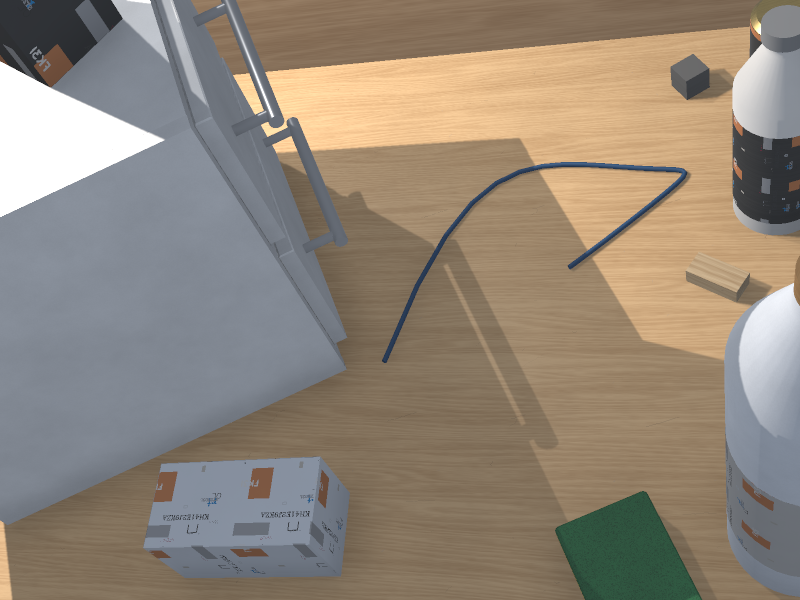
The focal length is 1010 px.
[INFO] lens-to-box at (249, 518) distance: 70.4 cm
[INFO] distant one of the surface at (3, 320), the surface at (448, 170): the surface at (448, 170)
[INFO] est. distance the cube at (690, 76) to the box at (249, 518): 52.5 cm
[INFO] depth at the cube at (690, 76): 87.3 cm
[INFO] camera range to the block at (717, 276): 77.1 cm
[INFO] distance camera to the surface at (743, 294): 77.3 cm
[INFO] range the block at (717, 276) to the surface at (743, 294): 2.5 cm
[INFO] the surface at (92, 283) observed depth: 66.3 cm
